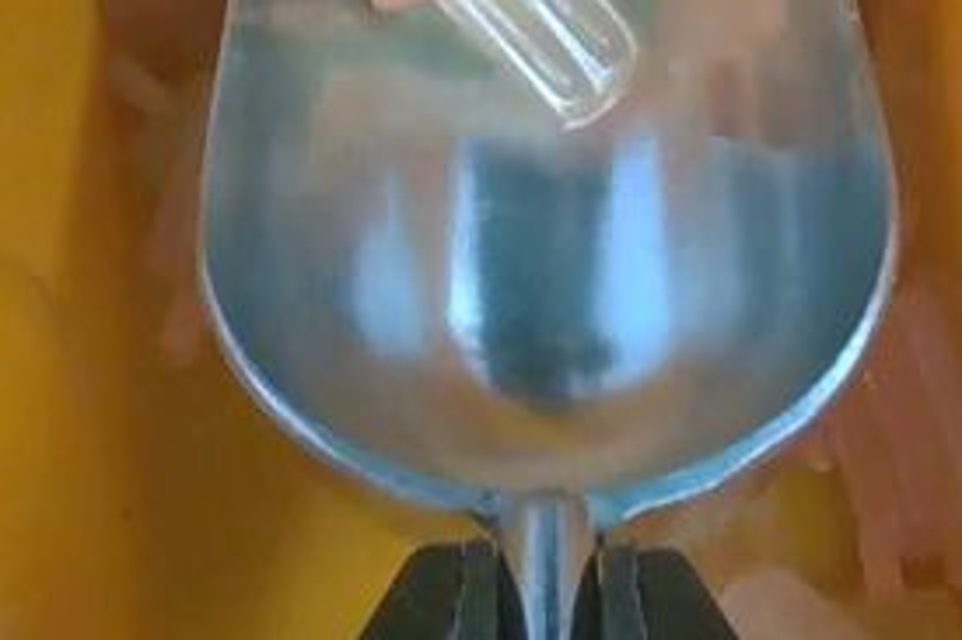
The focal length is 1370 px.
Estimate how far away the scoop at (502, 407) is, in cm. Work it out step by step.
True size ≈ 4.1 cm
Endpoints: (266, 411), (822, 403)
Size in the image = √((822 − 266)² + (411 − 403)²) = 556 px
Distance = focal length × true size / size in the image = 1370 × 4.1 / 556 = 10.1 cm
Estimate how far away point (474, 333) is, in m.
0.11
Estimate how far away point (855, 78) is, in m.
0.12
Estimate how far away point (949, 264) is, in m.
0.15
